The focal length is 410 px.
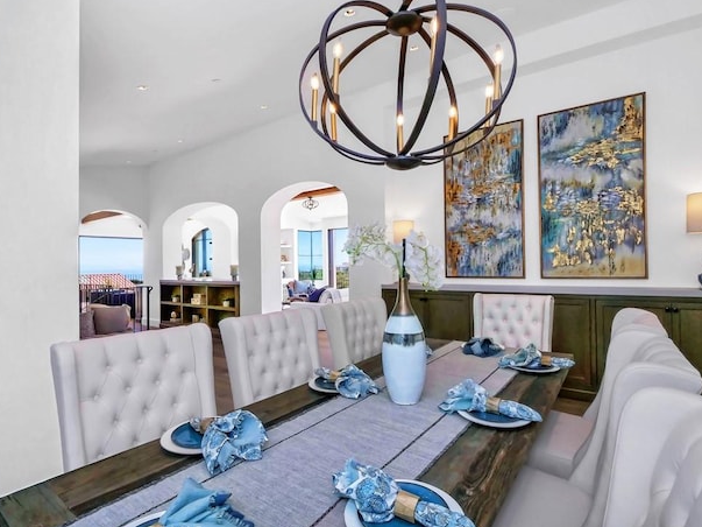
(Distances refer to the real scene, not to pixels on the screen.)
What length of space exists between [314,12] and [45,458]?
349cm

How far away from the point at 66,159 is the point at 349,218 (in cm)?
308

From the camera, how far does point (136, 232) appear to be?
12819 mm

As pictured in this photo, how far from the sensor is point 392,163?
1617 mm

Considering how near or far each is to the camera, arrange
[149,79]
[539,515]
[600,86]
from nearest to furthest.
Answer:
[539,515]
[600,86]
[149,79]

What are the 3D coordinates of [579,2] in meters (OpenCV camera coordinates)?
(1.81, -2.06, 3.21)

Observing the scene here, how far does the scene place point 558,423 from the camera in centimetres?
184

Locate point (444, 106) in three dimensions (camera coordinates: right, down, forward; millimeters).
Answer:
(1022, -1716, 4451)

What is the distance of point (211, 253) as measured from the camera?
39.9ft

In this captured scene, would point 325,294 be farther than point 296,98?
Yes

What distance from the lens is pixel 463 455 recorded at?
105 cm

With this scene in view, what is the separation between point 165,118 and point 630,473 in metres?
6.13

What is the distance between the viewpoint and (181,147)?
6928 mm

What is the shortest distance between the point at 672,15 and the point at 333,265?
9.82 m

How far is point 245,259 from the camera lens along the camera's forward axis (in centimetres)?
632

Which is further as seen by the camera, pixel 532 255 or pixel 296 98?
pixel 296 98

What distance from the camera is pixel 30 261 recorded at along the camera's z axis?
7.23 ft

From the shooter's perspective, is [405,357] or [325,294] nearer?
[405,357]

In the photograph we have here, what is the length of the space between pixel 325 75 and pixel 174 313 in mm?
7149

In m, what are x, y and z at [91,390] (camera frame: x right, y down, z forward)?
(-0.84, 0.41, 1.32)

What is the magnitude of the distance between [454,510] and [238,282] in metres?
6.04

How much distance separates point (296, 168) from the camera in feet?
18.4

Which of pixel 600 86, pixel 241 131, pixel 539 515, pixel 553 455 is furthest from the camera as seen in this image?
pixel 241 131
